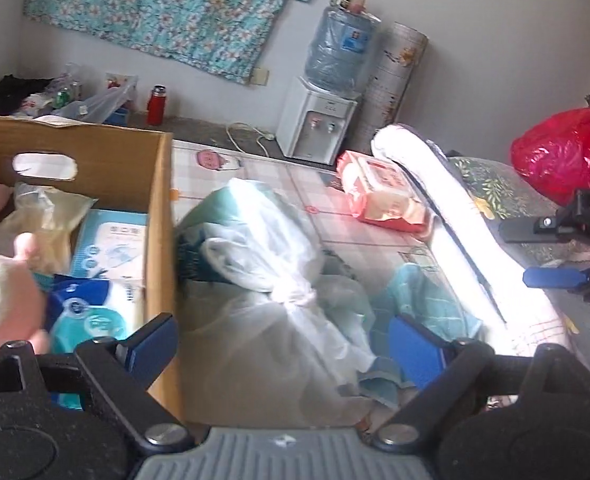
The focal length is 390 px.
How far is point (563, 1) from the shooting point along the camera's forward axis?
5.581 ft

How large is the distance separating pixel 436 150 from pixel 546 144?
303 millimetres

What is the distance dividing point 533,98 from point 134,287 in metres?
2.647

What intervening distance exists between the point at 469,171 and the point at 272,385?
0.589 m

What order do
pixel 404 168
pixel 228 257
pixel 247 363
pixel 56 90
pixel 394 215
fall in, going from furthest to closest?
pixel 56 90
pixel 404 168
pixel 394 215
pixel 228 257
pixel 247 363

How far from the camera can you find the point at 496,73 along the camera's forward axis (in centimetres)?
197.7

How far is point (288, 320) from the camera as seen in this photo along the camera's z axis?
283mm

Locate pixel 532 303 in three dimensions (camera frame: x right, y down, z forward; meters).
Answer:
(0.314, 0.086, 0.452)

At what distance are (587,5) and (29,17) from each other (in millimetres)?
3263

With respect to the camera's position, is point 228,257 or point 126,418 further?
point 228,257

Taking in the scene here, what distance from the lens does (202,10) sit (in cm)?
157.6

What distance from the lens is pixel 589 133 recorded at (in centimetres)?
67.8

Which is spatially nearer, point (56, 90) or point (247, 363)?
point (247, 363)

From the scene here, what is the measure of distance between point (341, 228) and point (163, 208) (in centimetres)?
33.4

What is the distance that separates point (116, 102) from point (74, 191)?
4.388 ft

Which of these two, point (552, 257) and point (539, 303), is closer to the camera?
point (539, 303)

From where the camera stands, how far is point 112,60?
5.293 ft

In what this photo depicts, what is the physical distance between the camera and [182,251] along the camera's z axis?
31.4 cm

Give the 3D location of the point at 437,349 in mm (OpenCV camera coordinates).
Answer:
(40, 30, 102)

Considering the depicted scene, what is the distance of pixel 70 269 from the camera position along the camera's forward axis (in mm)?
325

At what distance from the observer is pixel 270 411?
0.878 feet

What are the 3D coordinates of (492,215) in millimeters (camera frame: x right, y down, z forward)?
(314, -36, 575)

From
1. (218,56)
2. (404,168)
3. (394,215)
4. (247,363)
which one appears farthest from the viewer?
(218,56)
